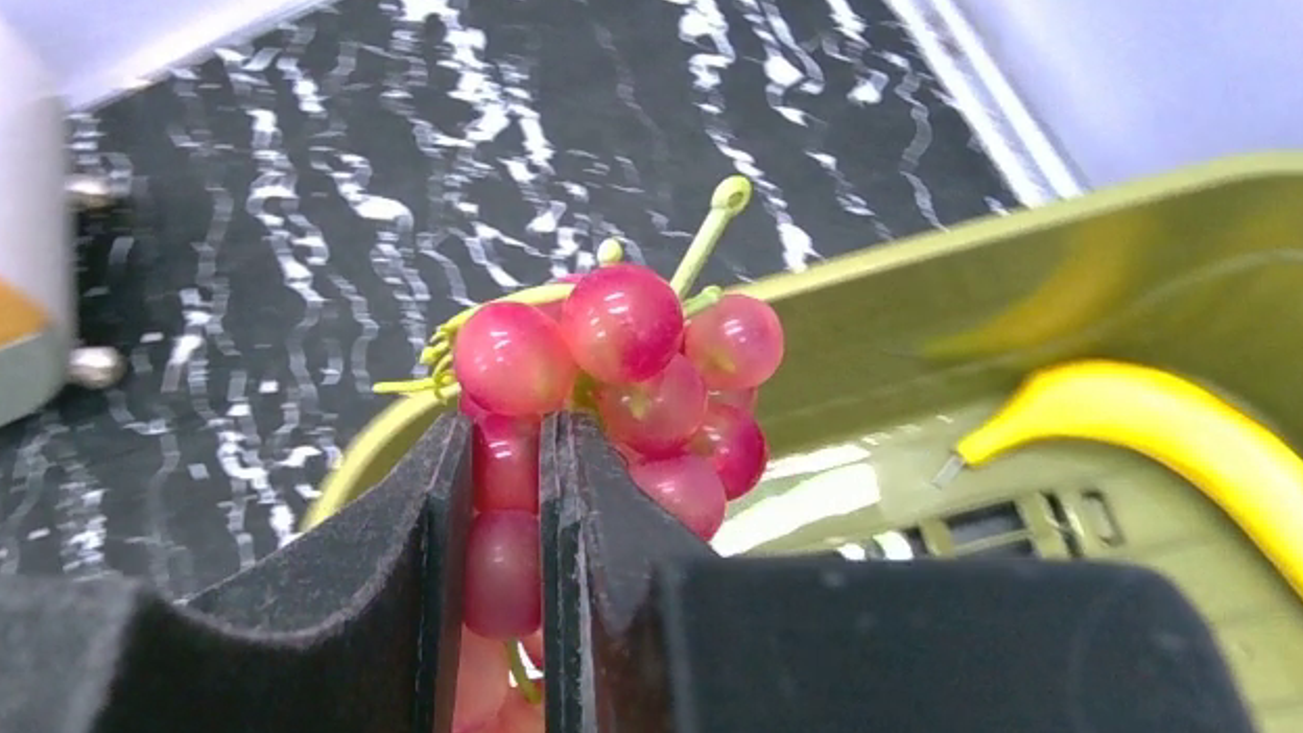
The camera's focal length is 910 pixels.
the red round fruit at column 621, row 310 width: 2.0 centimetres
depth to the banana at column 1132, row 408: 35.1 centimetres
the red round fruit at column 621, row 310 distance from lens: 14.7 centimetres
